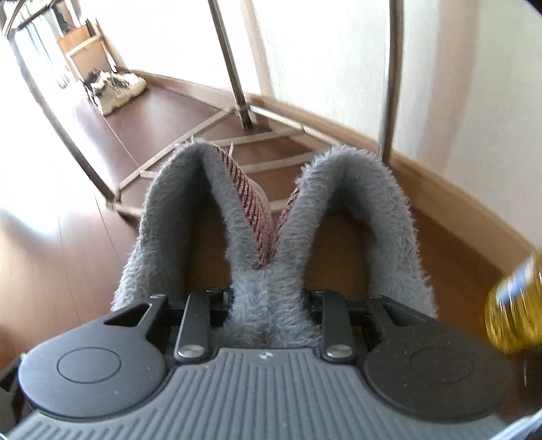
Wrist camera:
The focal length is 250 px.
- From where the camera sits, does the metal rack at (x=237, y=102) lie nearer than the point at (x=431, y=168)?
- no
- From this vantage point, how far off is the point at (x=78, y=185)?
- 65 centimeters
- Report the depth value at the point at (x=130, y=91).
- 98 centimeters
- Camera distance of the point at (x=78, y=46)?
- 117 centimeters
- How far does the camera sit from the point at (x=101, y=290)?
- 41 centimeters
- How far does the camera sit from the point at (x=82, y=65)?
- 129 centimeters
